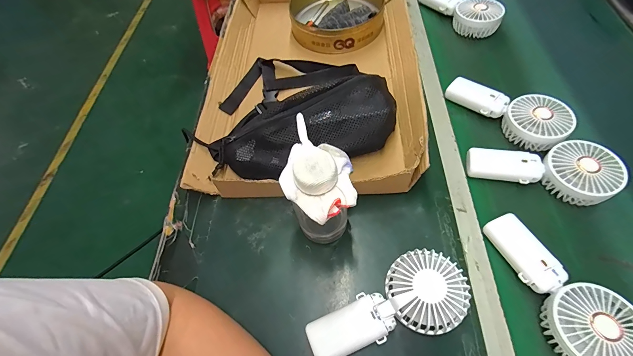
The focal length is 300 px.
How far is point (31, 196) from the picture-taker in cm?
125.3

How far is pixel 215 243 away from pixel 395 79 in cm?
40.2

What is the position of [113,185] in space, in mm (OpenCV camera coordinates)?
(-890, 32, 1305)

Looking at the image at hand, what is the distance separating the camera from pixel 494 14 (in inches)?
22.36

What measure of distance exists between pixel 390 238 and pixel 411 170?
9.4 cm

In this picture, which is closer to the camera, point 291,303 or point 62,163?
point 291,303

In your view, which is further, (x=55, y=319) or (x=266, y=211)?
(x=266, y=211)

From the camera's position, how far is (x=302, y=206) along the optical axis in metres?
0.296

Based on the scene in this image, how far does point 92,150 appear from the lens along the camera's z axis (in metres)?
1.356

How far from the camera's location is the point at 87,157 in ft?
4.385

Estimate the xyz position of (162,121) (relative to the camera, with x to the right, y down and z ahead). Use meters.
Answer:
(-0.763, -0.281, 1.473)

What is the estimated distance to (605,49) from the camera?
0.626 m

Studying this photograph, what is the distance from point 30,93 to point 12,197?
0.656 meters

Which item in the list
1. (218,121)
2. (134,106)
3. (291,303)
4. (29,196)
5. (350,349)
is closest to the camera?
(350,349)

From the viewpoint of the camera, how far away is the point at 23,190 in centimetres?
126.4

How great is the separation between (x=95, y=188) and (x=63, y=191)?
0.402 ft

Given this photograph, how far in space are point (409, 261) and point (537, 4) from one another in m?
0.742

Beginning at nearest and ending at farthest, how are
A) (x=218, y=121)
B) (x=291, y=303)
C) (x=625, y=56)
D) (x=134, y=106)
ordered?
(x=291, y=303) → (x=218, y=121) → (x=625, y=56) → (x=134, y=106)

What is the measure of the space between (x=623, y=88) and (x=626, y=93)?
12 mm

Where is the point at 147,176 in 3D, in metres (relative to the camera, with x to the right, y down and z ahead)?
(-0.756, -0.006, 1.333)

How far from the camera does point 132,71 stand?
1.615 m

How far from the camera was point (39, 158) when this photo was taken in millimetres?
1345
